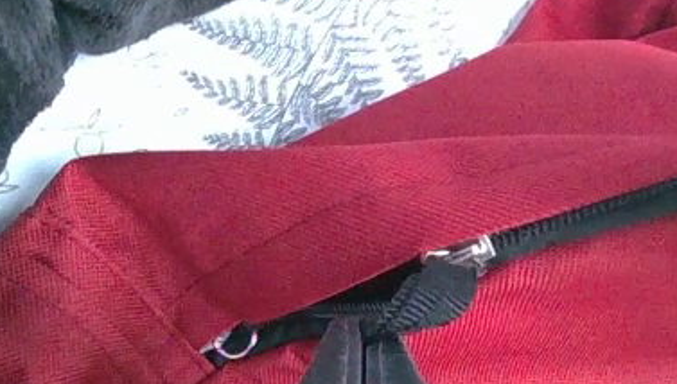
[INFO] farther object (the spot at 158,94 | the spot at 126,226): The spot at 158,94.
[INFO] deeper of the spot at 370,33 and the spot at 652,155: The spot at 370,33.
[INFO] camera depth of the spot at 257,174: 170 millimeters.
